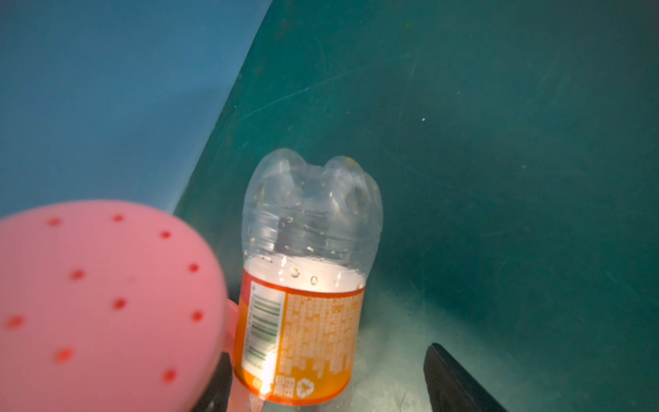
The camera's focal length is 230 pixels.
(1) What distance lies between the orange-labelled bottle at (303, 321) and the tips of the gripper in m?
Solution: 0.020m.
